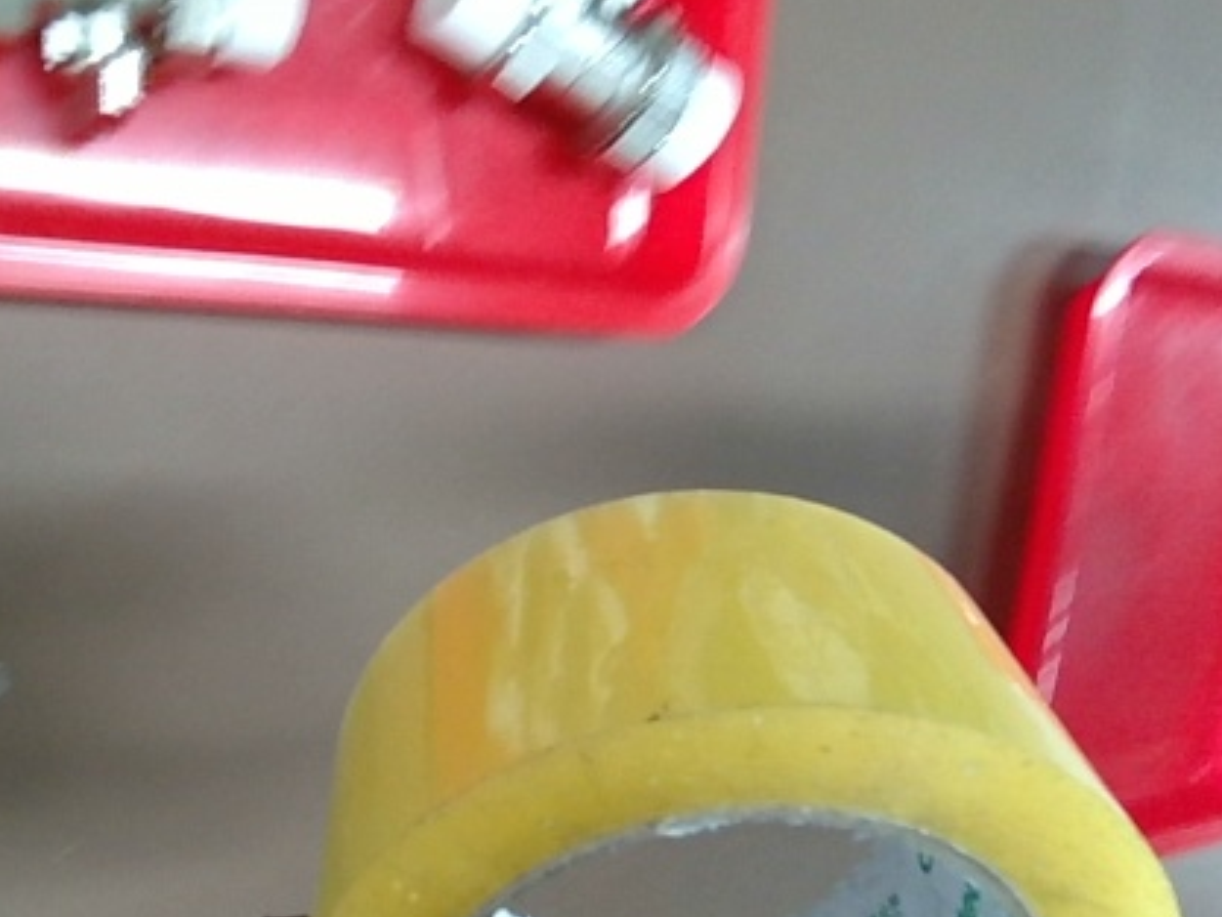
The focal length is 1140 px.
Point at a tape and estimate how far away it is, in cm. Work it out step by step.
Pixel: (666, 666)
Endpoints: (331, 848), (1154, 857)
Apparent size = √((1154 - 331)² + (857 - 848)²) = 823 px
Physical size ≈ 9.5 cm
Distance = focal length · physical size / apparent size = 1140 · 9.5 / 823 = 13.2 cm
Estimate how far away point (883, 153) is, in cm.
46.8
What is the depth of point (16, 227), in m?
0.308
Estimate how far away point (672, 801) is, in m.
0.122
